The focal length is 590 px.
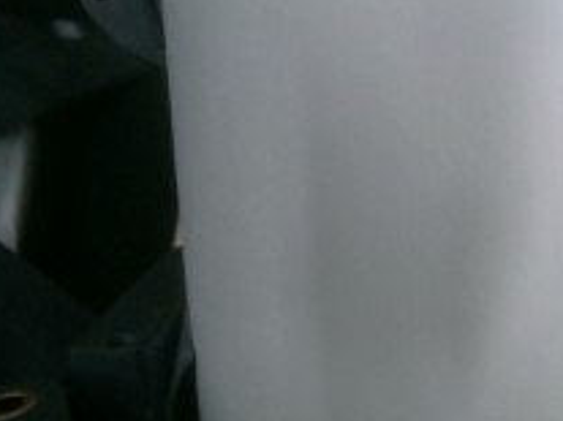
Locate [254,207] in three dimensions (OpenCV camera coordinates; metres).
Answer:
(-0.002, 0.000, 0.057)

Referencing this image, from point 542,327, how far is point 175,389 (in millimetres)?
42

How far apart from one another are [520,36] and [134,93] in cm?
27.3

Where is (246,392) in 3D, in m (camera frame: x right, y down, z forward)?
(-0.004, 0.019, 0.063)

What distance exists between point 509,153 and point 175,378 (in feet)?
0.153

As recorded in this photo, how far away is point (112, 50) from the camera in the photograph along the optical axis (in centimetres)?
32.0

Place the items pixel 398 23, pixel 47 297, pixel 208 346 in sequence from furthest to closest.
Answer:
pixel 47 297
pixel 208 346
pixel 398 23

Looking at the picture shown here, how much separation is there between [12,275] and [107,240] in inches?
1.48

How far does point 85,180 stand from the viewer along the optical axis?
0.281 metres

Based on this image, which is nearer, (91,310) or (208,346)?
(208,346)

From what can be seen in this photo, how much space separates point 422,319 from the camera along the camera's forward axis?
0.052m

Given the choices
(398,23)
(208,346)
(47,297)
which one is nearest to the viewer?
(398,23)

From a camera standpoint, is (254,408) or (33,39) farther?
(33,39)

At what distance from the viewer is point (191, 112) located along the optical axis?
6.1 centimetres

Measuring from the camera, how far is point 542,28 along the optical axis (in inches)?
1.77

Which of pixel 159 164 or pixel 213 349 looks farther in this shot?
pixel 159 164

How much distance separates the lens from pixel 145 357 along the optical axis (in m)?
0.068

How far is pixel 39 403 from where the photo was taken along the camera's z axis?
0.224 feet

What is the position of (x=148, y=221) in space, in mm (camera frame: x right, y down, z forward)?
(-56, 5, 271)

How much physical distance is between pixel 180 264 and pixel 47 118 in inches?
8.68

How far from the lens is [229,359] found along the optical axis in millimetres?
64

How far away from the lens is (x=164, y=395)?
0.071 m

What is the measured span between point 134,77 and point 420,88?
275mm
